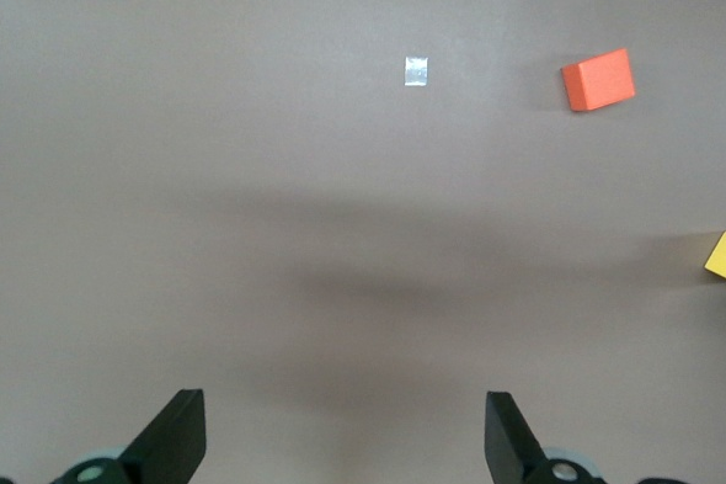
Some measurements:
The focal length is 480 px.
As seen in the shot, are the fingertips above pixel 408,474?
Yes.
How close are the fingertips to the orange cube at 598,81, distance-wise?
It's 44.8 cm.
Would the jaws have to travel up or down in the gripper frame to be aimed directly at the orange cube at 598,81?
Move up.
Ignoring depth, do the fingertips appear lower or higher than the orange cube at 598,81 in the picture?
The fingertips are lower in the picture.
